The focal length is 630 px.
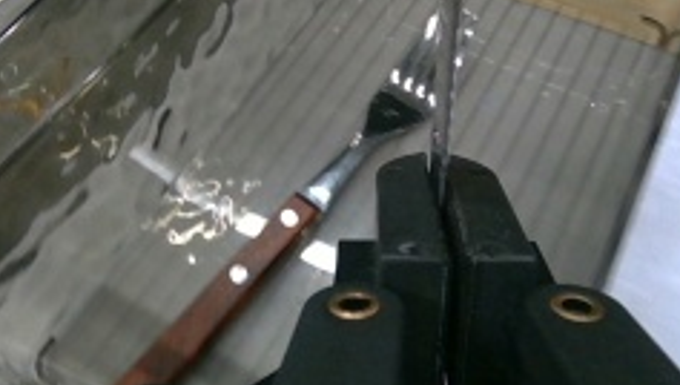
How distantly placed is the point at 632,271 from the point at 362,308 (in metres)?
0.181

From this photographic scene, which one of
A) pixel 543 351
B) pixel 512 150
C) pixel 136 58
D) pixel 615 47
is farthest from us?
pixel 615 47

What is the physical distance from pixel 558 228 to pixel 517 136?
0.042 metres

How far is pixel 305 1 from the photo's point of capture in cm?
27.7

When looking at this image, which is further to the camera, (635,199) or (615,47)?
(615,47)

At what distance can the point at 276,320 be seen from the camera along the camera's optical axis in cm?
22.4

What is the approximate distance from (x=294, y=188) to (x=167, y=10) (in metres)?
0.083

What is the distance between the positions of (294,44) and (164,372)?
0.486 ft

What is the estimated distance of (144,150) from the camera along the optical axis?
0.733ft

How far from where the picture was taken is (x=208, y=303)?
0.222 meters

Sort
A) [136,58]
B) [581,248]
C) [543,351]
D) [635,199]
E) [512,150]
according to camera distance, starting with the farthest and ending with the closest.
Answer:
1. [512,150]
2. [581,248]
3. [136,58]
4. [635,199]
5. [543,351]

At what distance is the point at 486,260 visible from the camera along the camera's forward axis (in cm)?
7.6

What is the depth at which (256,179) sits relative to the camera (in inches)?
9.85

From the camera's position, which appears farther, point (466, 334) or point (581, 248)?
point (581, 248)

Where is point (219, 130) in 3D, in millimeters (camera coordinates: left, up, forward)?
(50, 26, 261)

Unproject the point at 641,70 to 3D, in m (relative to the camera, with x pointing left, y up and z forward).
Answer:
(-0.130, 0.053, 0.261)

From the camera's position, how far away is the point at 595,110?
0.253m

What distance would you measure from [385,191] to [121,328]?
16.3 centimetres

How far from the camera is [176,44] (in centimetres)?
21.1

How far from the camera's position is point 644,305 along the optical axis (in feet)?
0.705

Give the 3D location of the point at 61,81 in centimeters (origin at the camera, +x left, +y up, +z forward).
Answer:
(9.8, 3.9, 22.2)

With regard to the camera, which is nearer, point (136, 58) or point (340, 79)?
point (136, 58)
